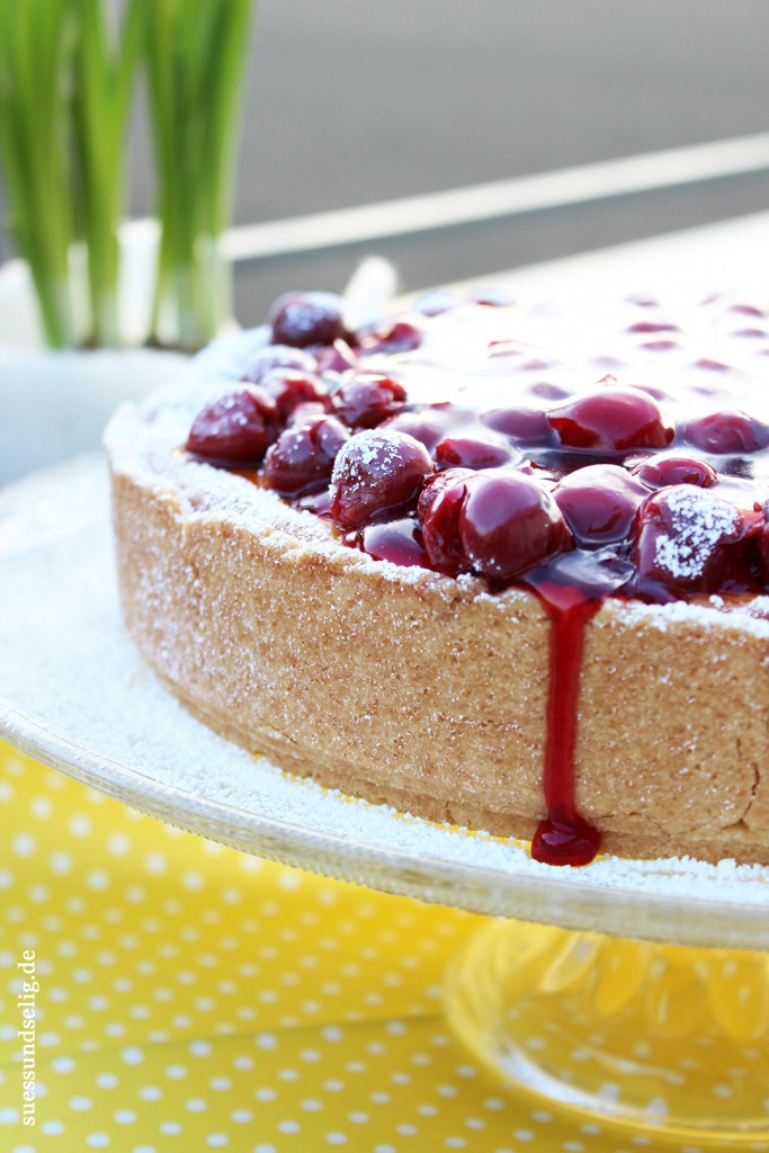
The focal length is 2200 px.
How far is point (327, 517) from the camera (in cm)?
41.0
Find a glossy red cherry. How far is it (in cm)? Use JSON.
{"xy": [493, 526], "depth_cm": 36.7}
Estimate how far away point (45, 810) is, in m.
0.505
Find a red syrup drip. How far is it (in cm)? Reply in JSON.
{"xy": [562, 730], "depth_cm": 38.0}
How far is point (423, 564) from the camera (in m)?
0.386
